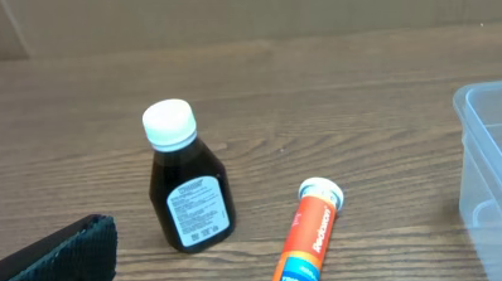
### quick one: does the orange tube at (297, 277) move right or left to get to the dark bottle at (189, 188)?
Left.

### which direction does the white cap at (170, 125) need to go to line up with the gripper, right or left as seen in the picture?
Right.

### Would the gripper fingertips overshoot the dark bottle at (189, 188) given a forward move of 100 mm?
Nope.

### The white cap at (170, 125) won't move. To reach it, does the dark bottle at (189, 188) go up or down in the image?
Up.

